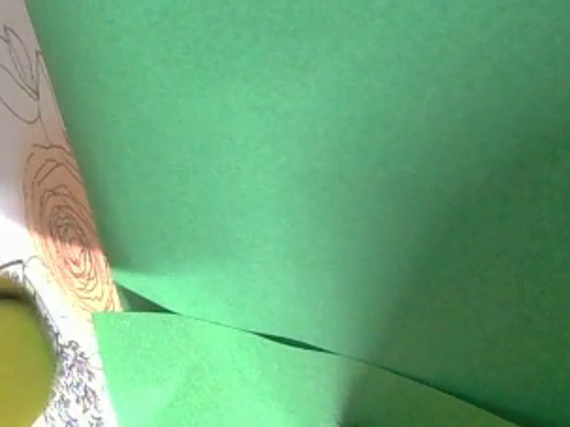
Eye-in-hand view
The depth at the orange rose at pixel x=64, y=236 is 13.7 cm.
The actual distance between the orange rose at pixel x=64, y=236 and pixel x=234, y=414 is close to 4.9 cm.
The depth of pixel x=437, y=49 is 6.4 cm.
In this photo, of pixel x=234, y=414 and pixel x=21, y=230, the one closer to the camera is pixel x=234, y=414.
The distance between the lens and pixel x=243, y=49 is 8.3 cm.
Depth-wise, pixel x=76, y=207 exceeds pixel x=480, y=81 by 6.9 cm.
In this image, the depth of pixel x=286, y=93 is roughly 8.0 cm.
The actual distance between pixel x=76, y=207 and pixel x=437, y=49 is close to 8.4 cm.
